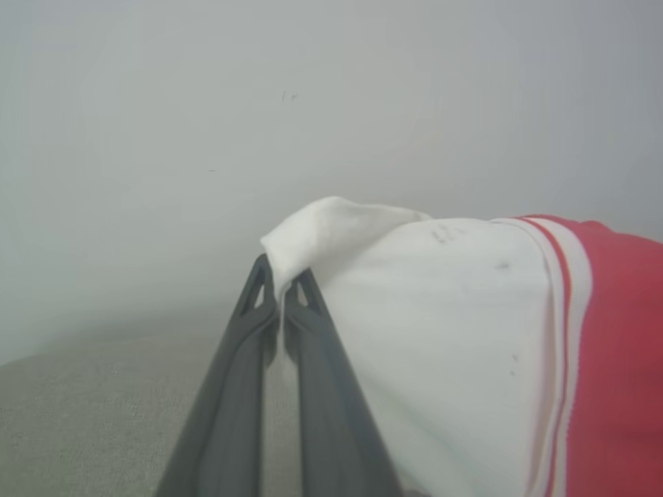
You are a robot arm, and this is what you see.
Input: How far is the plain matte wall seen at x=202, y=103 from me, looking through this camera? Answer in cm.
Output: ~39.9 cm
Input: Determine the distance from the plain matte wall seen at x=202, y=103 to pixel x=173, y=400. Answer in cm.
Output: ~34.4 cm
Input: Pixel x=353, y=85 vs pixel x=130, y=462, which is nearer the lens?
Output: pixel x=130, y=462
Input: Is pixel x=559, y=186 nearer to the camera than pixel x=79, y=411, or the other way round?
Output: pixel x=79, y=411
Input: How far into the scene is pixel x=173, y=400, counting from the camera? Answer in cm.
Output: ~33.5 cm
